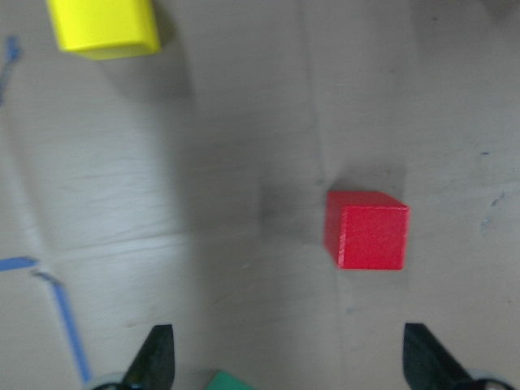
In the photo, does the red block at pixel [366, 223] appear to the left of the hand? No.
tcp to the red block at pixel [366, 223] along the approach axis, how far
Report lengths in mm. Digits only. 121
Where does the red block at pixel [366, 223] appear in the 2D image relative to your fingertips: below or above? Above.
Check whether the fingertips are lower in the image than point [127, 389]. No.
